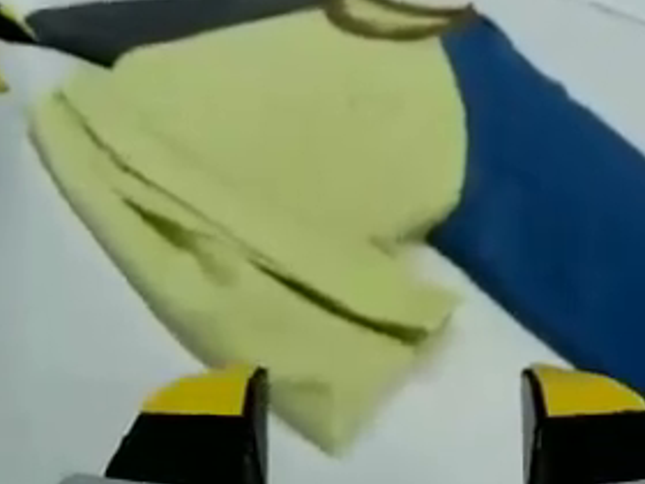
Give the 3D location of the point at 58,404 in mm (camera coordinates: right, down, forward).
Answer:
(-132, 85, 210)

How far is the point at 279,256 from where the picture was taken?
223mm

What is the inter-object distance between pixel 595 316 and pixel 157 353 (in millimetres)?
199

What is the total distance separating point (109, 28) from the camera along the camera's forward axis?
0.449 meters

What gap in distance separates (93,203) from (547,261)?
261 mm

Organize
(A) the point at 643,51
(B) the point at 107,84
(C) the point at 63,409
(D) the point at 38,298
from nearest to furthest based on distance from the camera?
(C) the point at 63,409
(D) the point at 38,298
(A) the point at 643,51
(B) the point at 107,84

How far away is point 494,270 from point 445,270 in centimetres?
2.3

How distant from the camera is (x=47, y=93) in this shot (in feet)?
1.278

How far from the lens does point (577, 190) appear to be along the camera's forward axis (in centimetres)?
23.2

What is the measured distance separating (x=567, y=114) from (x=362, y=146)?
0.429 ft

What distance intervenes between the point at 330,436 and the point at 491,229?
0.123 m

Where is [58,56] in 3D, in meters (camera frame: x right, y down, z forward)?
(-0.291, -0.182, 0.445)

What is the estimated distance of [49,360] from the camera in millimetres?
226

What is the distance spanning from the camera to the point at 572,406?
0.082m

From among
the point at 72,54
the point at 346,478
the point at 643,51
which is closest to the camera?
the point at 346,478

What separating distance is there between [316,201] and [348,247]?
41 mm

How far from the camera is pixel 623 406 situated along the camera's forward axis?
7.8cm

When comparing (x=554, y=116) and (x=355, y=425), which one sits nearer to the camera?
(x=355, y=425)

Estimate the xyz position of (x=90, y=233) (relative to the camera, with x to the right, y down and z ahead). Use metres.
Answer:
(-0.141, 0.000, 0.275)

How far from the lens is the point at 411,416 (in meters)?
0.186

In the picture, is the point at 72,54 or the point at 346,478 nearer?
the point at 346,478

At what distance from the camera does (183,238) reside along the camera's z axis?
24.8 cm

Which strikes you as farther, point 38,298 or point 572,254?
point 38,298
